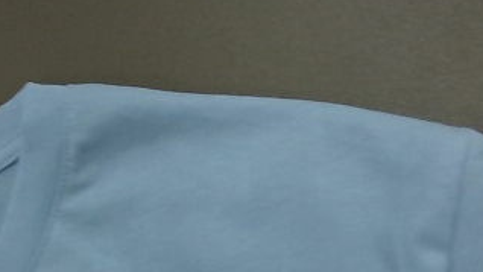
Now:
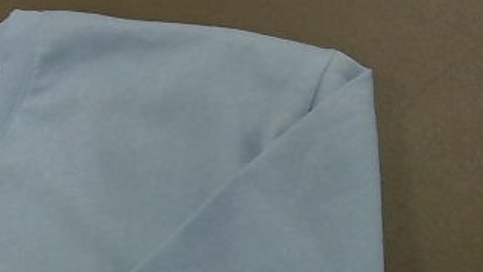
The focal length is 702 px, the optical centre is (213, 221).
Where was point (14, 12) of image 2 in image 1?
[27, 87]
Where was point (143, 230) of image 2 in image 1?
out of view
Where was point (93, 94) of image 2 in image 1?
[155, 191]
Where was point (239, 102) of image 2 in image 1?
[350, 195]
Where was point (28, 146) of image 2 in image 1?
[80, 263]
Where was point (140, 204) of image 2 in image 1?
out of view
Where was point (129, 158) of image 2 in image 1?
out of view
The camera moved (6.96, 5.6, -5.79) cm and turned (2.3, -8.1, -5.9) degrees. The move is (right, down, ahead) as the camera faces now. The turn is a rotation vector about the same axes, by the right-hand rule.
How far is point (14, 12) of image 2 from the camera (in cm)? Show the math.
In image 1: (27, 87)
Lens distortion: small
Without the rotation = (27, 87) rotated by (-2.3, 8.1, 5.9) degrees = (144, 106)
Parallax in x = 144 - 14 = 130 px
Pixels from centre = 144 - 213 = -69 px
Depth = (focal length * move right - pixels from centre * move ahead) / parallax = (702 * 6.96 - (-69) * (-5.79)) / 130 = (4885.92 - 399.51) / 130 = 4486.41 / 130 = 34.5 cm
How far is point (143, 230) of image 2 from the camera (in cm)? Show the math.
In image 1: out of view, so can't triangulate
Depth by eye: about 28.2 cm
